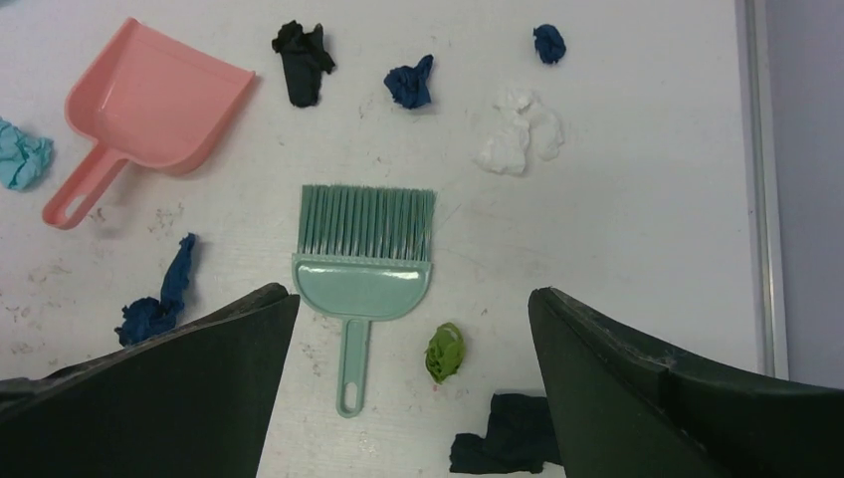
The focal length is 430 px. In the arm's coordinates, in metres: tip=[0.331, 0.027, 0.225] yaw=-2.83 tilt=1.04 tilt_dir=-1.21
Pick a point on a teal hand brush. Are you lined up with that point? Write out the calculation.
Teal hand brush: pixel (361, 258)
Spot straight below the gripper: (435, 301)
Offset right in the picture ~ -0.063 m
Offset up in the picture ~ 0.036 m
Picture right, in the arm's axes = (cos(yaw), sin(yaw)) = (cos(-2.83), sin(-2.83)) = (-0.952, -0.307)
Picture up, in the arm's axes = (-sin(yaw), cos(yaw)) = (0.307, -0.952)
Move = offset right * picture right + offset up * picture up = -0.063 * (-0.952, -0.307) + 0.036 * (0.307, -0.952) = (0.071, -0.015) m
Target = tip + move = (0.331, 0.027) + (0.071, -0.015) = (0.402, 0.012) m
Distance to move = sqrt(0.071**2 + (-0.015)**2) = 0.073 m
Lined up (within 0.02 m)? 0.073 >= 0.02, so no
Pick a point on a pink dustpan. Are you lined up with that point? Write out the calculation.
Pink dustpan: pixel (156, 97)
Spot straight below the gripper: (435, 301)
Offset right in the picture ~ -0.268 m
Offset up in the picture ~ 0.193 m
Picture right, in the arm's axes = (cos(yaw), sin(yaw)) = (cos(-2.83), sin(-2.83)) = (-0.952, -0.307)
Picture up, in the arm's axes = (-sin(yaw), cos(yaw)) = (0.307, -0.952)
Move = offset right * picture right + offset up * picture up = -0.268 * (-0.952, -0.307) + 0.193 * (0.307, -0.952) = (0.314, -0.101) m
Target = tip + move = (0.331, 0.027) + (0.314, -0.101) = (0.645, -0.074) m
Distance to move = sqrt(0.314**2 + (-0.101)**2) = 0.330 m
Lined up (within 0.02 m)? 0.330 >= 0.02, so no
